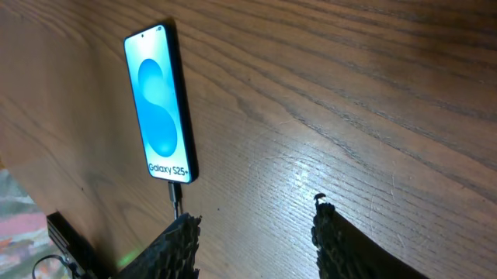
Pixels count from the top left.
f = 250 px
Input: from the fingertips, is the phone at [151, 46] under 11 cm away
A. No
B. Yes
Output: A
